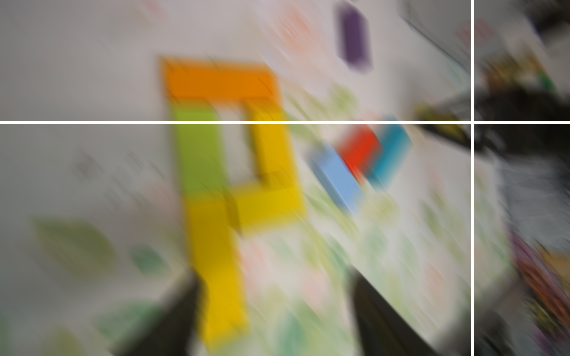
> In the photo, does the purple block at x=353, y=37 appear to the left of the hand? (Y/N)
N
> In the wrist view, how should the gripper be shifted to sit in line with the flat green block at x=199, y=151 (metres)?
0.055 meters to the left and 0.038 meters up
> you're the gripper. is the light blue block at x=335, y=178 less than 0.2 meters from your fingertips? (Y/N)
Y
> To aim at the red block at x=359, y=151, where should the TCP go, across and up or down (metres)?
0.089 meters to the right and 0.008 meters up
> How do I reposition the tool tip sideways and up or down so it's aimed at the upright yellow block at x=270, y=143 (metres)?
0.008 meters to the left and 0.033 meters up
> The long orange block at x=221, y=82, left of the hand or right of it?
left
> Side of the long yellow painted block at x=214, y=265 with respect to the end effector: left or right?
left
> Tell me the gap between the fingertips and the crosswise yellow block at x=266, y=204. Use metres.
roughly 0.069 meters
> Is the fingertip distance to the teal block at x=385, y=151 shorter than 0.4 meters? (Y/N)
Y
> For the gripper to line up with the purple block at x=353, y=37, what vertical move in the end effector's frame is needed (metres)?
0.115 meters up
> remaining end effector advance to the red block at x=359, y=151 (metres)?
roughly 0.144 meters
